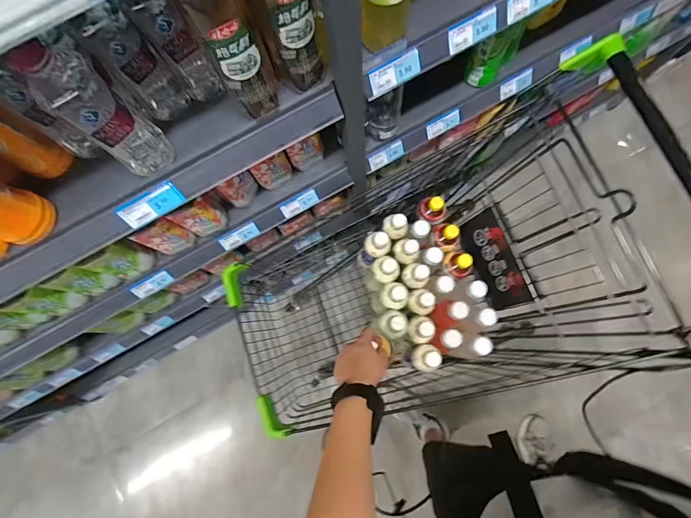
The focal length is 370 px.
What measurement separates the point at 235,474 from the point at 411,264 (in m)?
1.172

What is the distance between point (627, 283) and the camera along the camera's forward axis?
1.964 ft

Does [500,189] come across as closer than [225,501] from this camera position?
Yes

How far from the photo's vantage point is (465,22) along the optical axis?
0.507 m

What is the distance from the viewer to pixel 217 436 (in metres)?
1.489

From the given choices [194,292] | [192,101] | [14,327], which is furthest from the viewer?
[194,292]

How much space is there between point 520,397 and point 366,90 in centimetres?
129.4

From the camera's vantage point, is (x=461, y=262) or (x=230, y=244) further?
(x=461, y=262)

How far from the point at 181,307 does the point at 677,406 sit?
1.842 meters

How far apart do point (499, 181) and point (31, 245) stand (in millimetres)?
824

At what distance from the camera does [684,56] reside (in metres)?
1.471

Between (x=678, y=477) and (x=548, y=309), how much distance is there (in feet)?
4.033

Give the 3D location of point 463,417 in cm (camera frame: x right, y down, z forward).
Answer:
(43.2, 57.9, 135.7)

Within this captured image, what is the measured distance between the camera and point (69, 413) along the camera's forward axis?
145.2 cm

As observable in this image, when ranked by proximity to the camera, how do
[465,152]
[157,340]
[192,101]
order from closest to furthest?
[192,101], [465,152], [157,340]

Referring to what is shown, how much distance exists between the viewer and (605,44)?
577 mm

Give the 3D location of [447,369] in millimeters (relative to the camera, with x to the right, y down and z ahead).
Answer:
(238, 257, 863)

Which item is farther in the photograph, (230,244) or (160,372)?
(160,372)

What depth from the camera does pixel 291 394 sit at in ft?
3.006

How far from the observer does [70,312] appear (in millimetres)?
723

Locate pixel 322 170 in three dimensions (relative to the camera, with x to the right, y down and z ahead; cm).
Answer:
(-4.7, -18.2, 74.7)

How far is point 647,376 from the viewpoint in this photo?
147.7 cm

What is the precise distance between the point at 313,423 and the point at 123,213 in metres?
0.543
